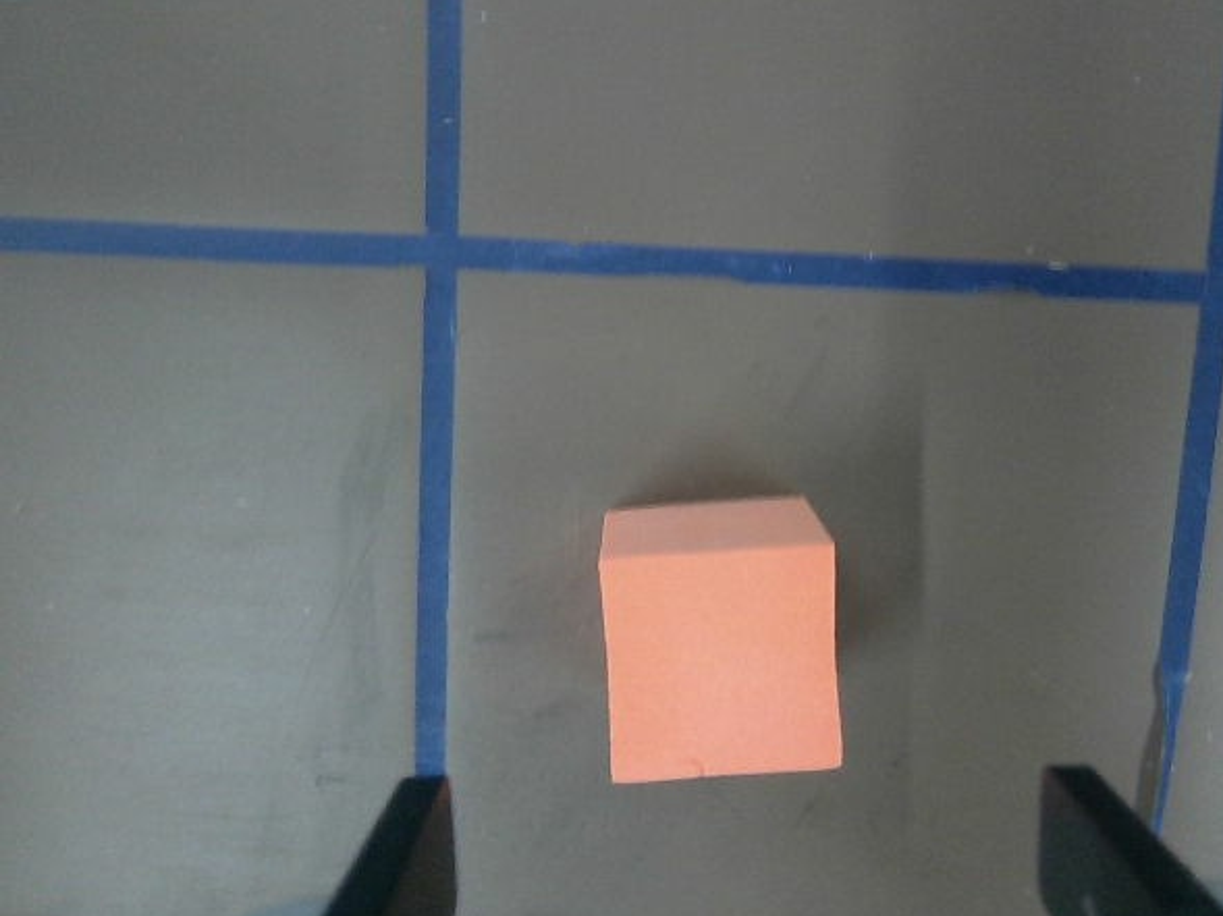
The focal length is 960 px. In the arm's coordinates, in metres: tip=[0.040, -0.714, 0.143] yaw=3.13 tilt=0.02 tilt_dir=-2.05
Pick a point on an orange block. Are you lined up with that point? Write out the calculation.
Orange block: pixel (717, 588)
Going straight down, the gripper lands at: (715, 650)
Offset right in the picture ~ 0.001 m
Offset up in the picture ~ 0.016 m
Picture right, in the arm's axes = (cos(yaw), sin(yaw)) = (cos(3.13), sin(3.13)) = (-1.000, 0.012)
Picture up, in the arm's axes = (-sin(yaw), cos(yaw)) = (-0.012, -1.000)
Move = offset right * picture right + offset up * picture up = 0.001 * (-1.000, 0.012) + 0.016 * (-0.012, -1.000) = (-0.001, -0.016) m
New position = tip + move = (0.040, -0.714) + (-0.001, -0.016) = (0.039, -0.730) m
Distance to move = sqrt((-0.001)**2 + (-0.016)**2) = 0.016 m
Lined up (within 0.02 m)? 0.016 < 0.02, so yes
